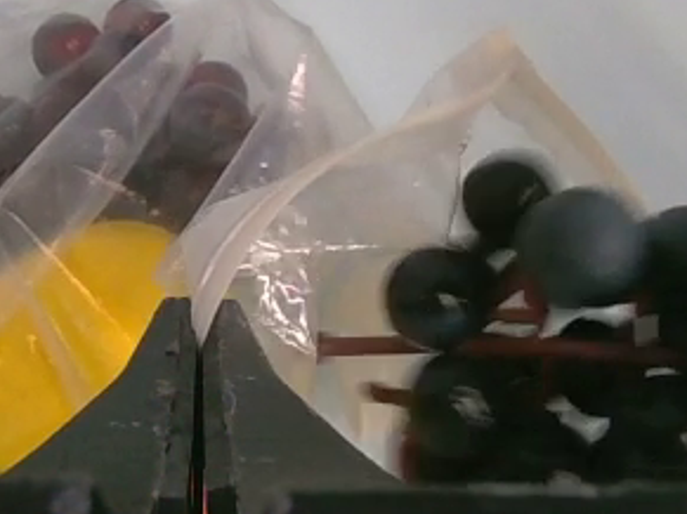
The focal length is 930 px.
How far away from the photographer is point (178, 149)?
25.2 centimetres

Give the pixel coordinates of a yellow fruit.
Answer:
(41,350)

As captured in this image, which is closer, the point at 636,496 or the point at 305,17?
the point at 636,496

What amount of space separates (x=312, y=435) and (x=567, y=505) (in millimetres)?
58

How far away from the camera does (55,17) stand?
0.272 m

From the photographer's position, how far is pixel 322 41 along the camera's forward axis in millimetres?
319

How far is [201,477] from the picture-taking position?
0.086 meters

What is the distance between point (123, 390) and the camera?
100mm

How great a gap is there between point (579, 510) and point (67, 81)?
0.817 ft

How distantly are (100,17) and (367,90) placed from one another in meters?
0.095

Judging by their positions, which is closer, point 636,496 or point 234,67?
point 636,496

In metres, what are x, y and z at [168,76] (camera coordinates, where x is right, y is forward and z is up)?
(-0.052, 0.264, 0.053)

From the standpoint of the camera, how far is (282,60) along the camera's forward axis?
0.304 metres

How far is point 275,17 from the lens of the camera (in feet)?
1.022

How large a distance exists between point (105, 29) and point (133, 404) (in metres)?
0.207

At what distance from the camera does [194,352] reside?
11.7cm

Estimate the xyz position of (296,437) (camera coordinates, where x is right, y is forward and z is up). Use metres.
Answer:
(-0.005, 0.090, -0.018)
